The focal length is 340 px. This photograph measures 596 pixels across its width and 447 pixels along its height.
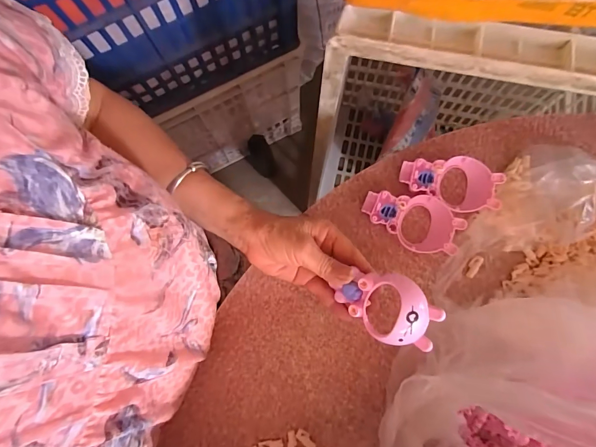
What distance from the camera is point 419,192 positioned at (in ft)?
1.19

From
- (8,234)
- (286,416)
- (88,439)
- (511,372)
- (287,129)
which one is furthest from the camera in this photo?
(287,129)

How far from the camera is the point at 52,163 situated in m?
0.19

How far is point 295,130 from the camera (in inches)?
47.52

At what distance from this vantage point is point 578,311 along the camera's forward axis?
28.8 centimetres

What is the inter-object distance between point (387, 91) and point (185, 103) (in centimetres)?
66.9

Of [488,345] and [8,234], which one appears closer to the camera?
[8,234]

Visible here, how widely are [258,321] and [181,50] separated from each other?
0.54 meters

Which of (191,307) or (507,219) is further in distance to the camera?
(507,219)

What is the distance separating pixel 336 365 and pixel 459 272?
0.520 ft

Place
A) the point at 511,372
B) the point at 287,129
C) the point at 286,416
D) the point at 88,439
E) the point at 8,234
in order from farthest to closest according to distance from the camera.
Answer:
the point at 287,129
the point at 286,416
the point at 511,372
the point at 88,439
the point at 8,234

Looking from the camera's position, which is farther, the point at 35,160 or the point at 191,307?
the point at 191,307

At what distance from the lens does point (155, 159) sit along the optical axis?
35.6cm

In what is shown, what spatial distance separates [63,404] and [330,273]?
0.21 m

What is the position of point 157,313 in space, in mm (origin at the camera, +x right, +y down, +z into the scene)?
(-109, 70, 264)

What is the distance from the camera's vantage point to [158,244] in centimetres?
25.1

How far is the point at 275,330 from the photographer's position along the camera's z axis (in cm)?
36.4

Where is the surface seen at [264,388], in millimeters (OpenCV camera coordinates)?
(-35, 173, 356)

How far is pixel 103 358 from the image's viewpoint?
0.22 metres

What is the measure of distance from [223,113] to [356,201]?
65.0 cm

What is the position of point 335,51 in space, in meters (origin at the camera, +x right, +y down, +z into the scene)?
(0.036, -0.168, 0.330)

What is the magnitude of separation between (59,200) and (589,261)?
457 mm

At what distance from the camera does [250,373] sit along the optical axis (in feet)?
1.18
